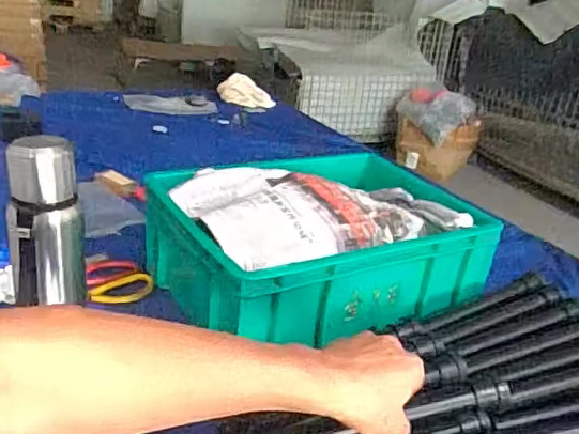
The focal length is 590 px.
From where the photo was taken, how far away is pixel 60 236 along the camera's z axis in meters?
0.599

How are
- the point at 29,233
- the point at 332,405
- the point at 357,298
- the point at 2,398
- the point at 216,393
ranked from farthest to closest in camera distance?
the point at 357,298, the point at 29,233, the point at 332,405, the point at 216,393, the point at 2,398

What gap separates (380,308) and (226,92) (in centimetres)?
116.3

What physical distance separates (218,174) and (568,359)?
49.2cm

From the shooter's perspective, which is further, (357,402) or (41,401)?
(357,402)

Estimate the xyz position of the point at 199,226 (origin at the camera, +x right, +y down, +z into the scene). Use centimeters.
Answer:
(-10.4, 1.0, 68.6)

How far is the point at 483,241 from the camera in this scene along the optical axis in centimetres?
77.6

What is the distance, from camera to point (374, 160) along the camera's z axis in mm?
984

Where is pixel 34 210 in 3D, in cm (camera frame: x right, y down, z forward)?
(-24.5, -0.7, 57.3)

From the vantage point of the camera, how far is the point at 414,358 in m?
0.498

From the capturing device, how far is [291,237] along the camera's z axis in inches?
27.60

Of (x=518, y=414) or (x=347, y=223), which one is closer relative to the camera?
(x=518, y=414)

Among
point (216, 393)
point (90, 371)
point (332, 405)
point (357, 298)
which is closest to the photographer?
point (90, 371)

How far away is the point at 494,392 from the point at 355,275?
198 mm

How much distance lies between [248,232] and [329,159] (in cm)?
32.7

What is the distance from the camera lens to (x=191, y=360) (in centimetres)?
39.3

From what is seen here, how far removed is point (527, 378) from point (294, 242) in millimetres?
300

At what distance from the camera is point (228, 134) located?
1650 millimetres

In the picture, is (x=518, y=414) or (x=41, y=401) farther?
(x=518, y=414)

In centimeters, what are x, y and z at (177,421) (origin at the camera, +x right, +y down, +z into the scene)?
(-7.5, 13.7, 39.9)

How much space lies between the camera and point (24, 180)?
22.61 inches

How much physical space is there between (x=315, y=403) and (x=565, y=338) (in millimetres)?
424

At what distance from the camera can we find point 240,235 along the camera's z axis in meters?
0.687
